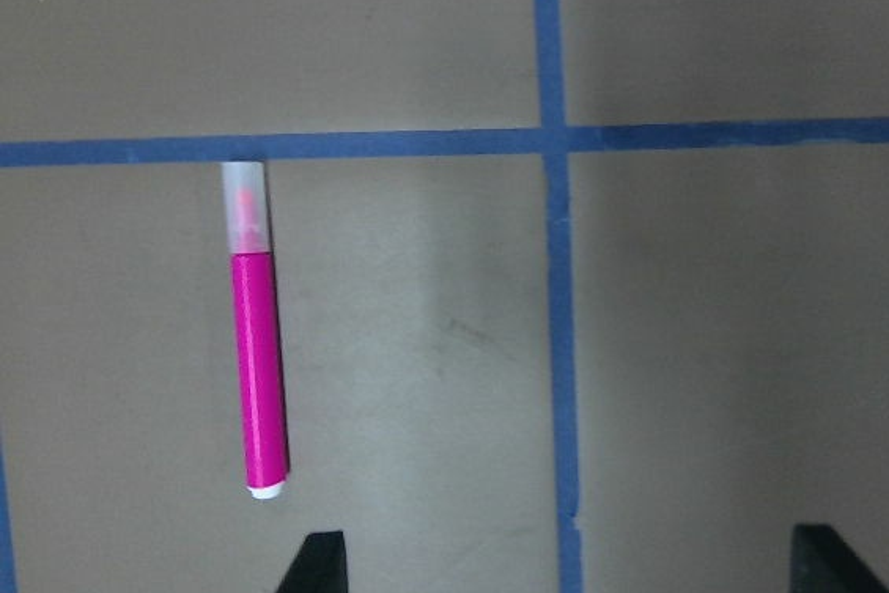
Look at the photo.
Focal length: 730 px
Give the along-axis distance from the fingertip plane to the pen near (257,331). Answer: Looks like 12.5 cm.
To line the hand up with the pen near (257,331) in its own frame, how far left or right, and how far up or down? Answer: You'd move 10.9 cm to the left and 2.6 cm up.
